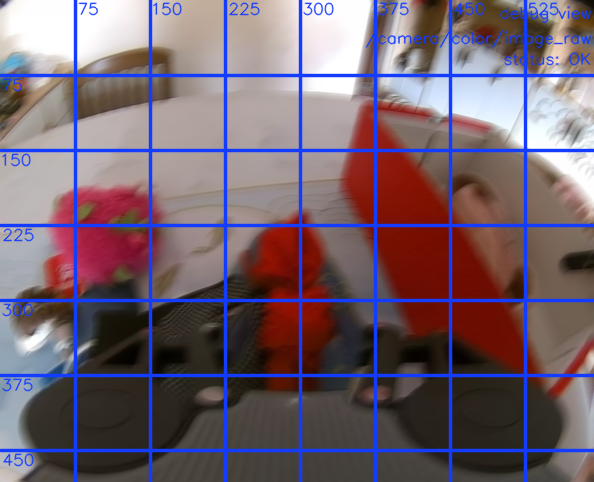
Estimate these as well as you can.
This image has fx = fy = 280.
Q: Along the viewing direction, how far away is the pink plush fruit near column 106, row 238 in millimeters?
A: 176 mm
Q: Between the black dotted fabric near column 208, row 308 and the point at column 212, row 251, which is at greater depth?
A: The point at column 212, row 251
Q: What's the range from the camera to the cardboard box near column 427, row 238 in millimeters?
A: 196 mm
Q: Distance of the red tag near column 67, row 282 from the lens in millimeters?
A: 214 mm
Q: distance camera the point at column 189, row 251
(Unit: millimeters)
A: 272 mm
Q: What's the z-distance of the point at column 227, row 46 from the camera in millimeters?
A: 969 mm
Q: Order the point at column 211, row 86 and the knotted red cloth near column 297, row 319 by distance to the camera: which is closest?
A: The knotted red cloth near column 297, row 319
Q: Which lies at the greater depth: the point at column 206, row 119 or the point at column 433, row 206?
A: The point at column 206, row 119
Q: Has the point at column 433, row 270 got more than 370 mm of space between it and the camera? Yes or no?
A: No
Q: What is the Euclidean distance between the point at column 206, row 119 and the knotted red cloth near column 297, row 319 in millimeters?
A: 432 mm
